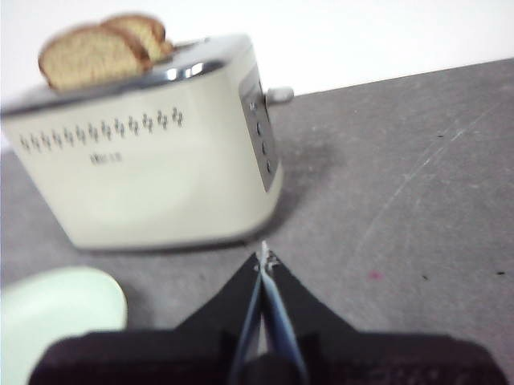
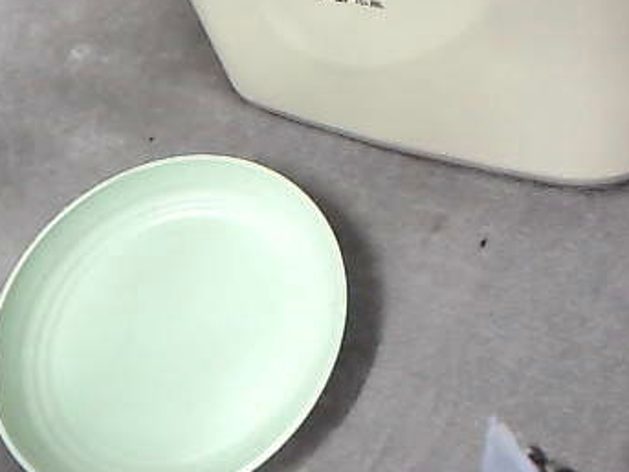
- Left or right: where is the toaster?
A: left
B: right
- B
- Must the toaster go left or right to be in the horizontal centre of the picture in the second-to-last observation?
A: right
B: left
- A
